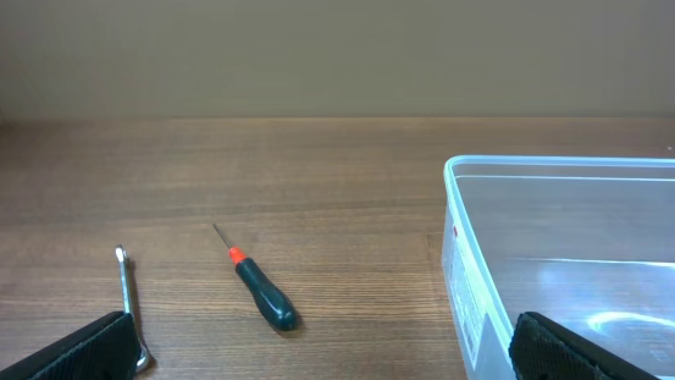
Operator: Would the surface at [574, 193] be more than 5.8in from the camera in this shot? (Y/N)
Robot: Y
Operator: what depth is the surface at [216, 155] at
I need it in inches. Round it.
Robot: 20
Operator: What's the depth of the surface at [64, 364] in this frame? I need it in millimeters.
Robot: 69
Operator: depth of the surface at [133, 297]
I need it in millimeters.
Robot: 318
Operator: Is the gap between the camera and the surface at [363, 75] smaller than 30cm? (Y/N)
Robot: N
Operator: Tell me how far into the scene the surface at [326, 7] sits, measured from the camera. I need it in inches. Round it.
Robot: 21
